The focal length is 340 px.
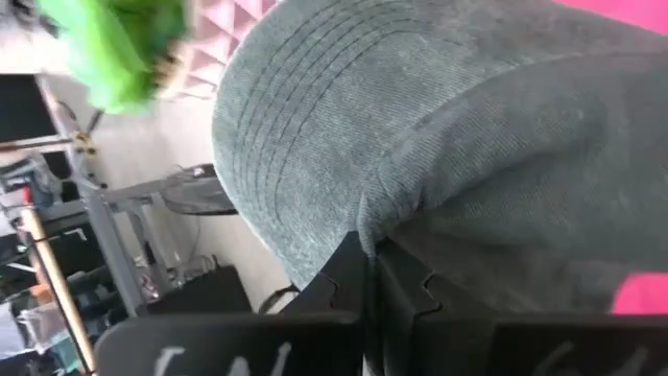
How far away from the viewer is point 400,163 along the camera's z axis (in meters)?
0.096

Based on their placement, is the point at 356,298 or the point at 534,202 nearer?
the point at 356,298

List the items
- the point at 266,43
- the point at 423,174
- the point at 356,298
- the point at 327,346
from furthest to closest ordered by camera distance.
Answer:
1. the point at 266,43
2. the point at 423,174
3. the point at 356,298
4. the point at 327,346

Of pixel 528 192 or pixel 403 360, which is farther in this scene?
pixel 528 192

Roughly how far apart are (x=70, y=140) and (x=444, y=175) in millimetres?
3271

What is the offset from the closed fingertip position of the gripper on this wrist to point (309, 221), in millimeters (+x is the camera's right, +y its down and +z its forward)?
(-19, -9, 5)

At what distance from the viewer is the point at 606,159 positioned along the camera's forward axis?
0.359ft

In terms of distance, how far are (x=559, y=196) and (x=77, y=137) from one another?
3318 millimetres

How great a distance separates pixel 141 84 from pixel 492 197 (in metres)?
0.196

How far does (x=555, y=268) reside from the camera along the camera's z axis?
12.3 centimetres

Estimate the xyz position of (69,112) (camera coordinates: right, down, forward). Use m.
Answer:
(-2.152, -0.639, 2.690)

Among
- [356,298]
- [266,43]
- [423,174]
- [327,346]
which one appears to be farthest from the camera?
[266,43]

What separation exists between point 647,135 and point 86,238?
2.431 meters

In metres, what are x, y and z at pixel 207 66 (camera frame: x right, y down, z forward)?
(-0.074, -0.071, 0.191)

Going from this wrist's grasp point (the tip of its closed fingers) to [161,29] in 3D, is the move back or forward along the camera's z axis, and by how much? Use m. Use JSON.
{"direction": "forward", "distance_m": 0.066}

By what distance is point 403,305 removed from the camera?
0.215ft

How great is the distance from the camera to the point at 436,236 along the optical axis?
4.31 inches

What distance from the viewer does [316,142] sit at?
0.112m

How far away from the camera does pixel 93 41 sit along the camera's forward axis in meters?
0.174

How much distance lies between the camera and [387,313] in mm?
78

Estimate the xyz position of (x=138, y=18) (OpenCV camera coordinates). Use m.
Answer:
(-0.102, -0.089, 0.172)

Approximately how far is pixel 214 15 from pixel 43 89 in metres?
3.428

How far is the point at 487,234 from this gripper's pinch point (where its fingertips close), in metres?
0.041

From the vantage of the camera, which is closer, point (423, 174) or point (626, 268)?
point (423, 174)

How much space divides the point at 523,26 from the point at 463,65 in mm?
29

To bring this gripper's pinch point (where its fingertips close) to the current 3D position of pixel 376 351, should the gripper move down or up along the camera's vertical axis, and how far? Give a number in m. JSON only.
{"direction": "down", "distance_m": 0.023}

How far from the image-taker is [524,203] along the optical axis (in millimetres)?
110
